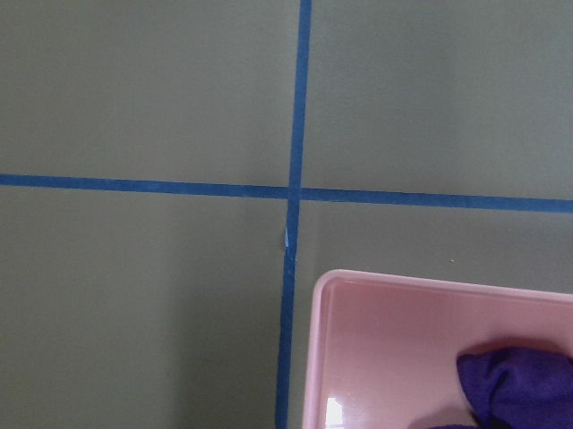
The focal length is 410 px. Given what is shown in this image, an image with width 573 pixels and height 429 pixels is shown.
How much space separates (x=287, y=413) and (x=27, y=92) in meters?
0.363

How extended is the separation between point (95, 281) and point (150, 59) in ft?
0.658

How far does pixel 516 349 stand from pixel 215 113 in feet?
0.991

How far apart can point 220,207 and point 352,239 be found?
0.371 feet

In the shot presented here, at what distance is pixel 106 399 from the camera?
341 millimetres

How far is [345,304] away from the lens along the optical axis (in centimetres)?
32.9

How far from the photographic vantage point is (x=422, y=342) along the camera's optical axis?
321 mm

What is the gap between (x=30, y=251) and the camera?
360mm

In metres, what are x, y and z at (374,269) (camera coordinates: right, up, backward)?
(0.070, -0.045, -0.333)

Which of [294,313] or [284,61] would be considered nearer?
[294,313]

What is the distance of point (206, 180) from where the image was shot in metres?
0.353

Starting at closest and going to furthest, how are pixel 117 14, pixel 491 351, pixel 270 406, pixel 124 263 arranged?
1. pixel 491 351
2. pixel 270 406
3. pixel 124 263
4. pixel 117 14

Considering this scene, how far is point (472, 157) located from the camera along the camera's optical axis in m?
0.336

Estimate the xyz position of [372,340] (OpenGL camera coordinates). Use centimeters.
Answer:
(6.7, -10.0, -32.4)

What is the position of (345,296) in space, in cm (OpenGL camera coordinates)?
(4.6, -6.6, -33.0)

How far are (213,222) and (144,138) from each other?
0.098 metres

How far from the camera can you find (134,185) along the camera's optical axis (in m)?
0.358

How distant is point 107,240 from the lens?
0.355 metres

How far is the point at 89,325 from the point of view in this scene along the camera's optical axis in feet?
1.144

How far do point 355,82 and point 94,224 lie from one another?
0.255 meters

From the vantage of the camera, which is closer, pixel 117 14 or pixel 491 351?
pixel 491 351

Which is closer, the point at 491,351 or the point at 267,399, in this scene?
the point at 491,351

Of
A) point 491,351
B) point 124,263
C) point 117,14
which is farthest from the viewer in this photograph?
point 117,14
